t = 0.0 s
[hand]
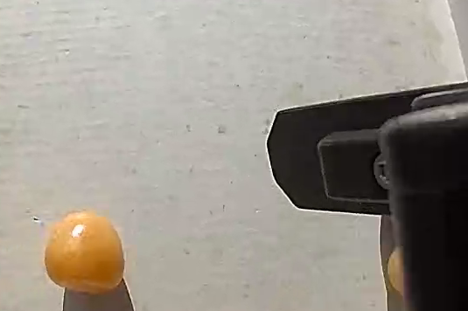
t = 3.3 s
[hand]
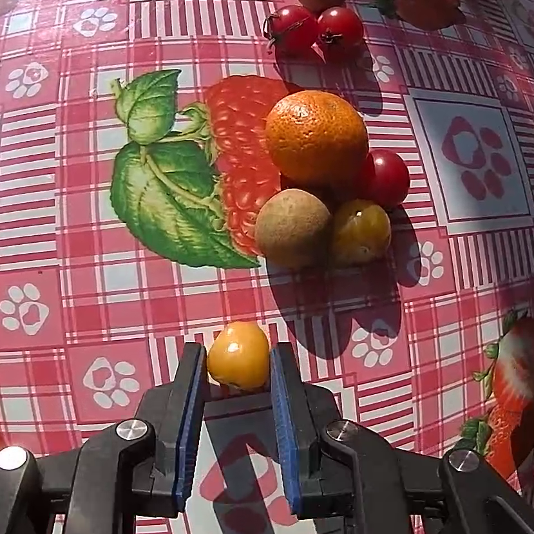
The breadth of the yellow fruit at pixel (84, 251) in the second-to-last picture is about 2 centimetres.
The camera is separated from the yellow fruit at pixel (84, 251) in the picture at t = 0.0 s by 14 centimetres.
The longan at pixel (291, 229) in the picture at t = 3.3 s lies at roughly 12 centimetres from the camera.
